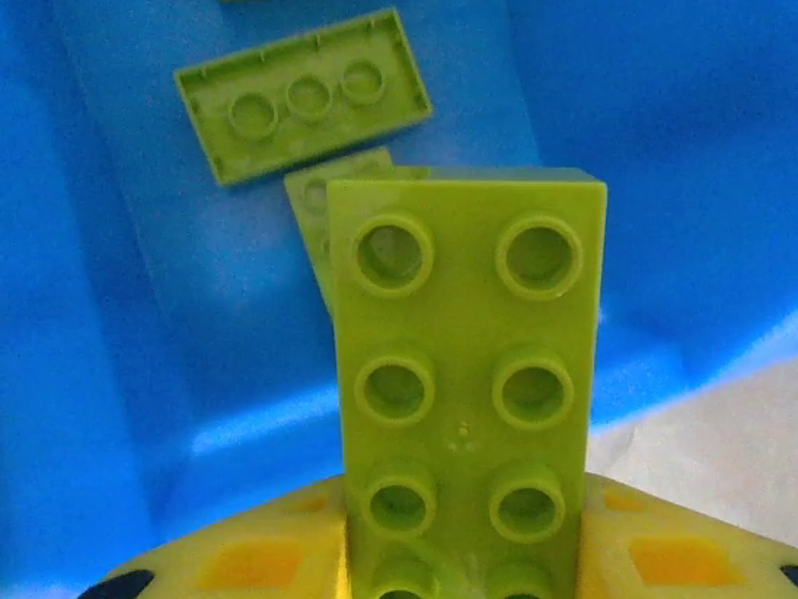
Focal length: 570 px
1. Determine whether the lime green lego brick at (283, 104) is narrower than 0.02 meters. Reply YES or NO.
NO.
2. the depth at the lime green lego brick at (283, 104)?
0.16 meters.
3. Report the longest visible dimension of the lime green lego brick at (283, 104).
0.06 meters.
